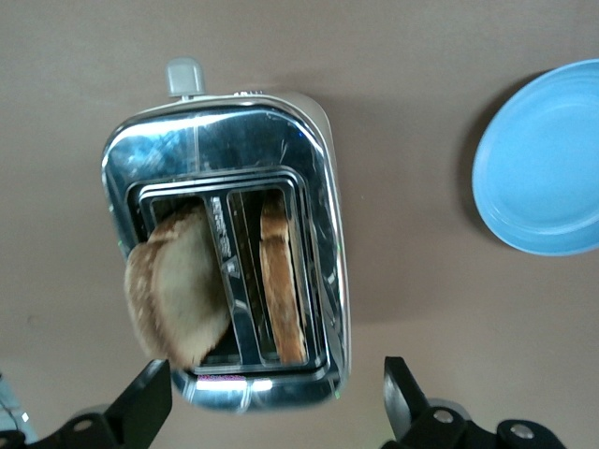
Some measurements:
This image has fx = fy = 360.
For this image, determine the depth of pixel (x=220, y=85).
0.379 meters.
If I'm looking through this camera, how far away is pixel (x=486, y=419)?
0.526 meters.
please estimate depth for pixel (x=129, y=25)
0.363 meters.
